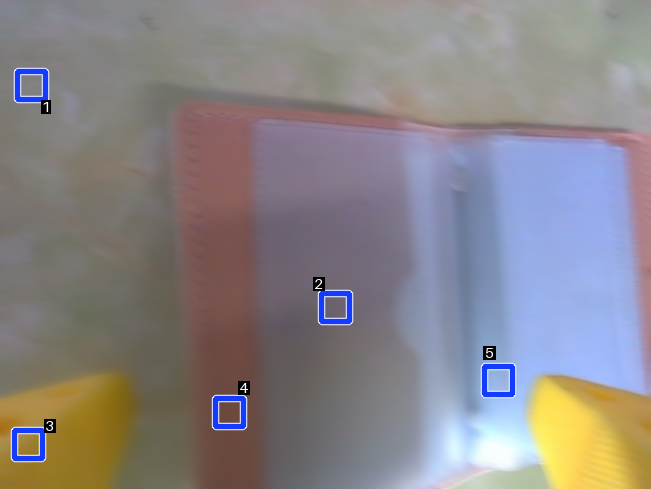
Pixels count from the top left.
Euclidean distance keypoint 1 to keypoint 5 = 14.7 cm
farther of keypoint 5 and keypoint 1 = keypoint 5
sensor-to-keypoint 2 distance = 10.3 cm
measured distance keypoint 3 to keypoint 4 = 4.3 cm
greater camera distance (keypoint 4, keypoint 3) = keypoint 4
